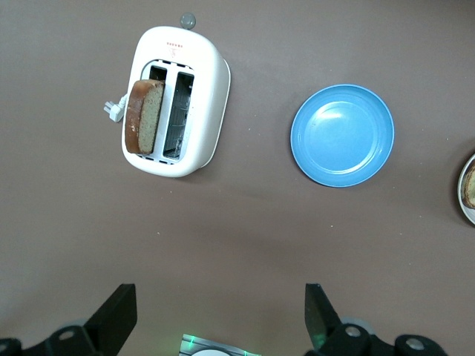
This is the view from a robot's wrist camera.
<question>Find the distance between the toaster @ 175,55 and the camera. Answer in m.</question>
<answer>About 0.411 metres.</answer>
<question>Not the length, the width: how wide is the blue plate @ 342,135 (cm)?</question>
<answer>About 19.7 centimetres.</answer>
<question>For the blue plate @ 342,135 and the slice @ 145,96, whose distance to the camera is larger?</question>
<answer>The blue plate.</answer>
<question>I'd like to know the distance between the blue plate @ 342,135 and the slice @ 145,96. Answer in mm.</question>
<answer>About 381 millimetres.</answer>
